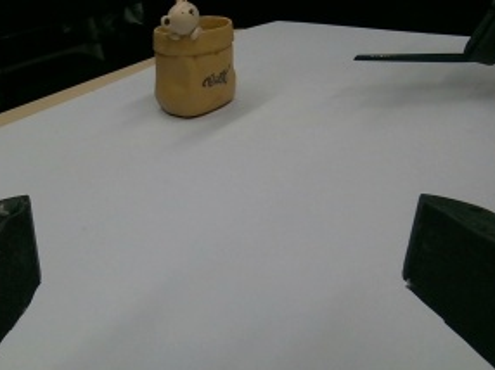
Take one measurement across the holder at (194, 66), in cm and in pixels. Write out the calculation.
Real span ≈ 7.4 cm
Edges: (157, 60), (233, 57)
Apparent span = sqrt((233 - 157)^2 + (60 - 57)^2) = 76 px
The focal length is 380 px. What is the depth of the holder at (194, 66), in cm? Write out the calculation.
Depth = focal length * real span / apparent span = 380 * 7.4 / 76 = 37.0 cm
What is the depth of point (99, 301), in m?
0.201
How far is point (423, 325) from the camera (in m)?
0.172
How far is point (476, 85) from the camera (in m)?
0.378
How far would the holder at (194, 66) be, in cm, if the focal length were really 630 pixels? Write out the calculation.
Depth = focal length * real span / apparent span = 630 * 7.4 / 76 = 61.3 cm
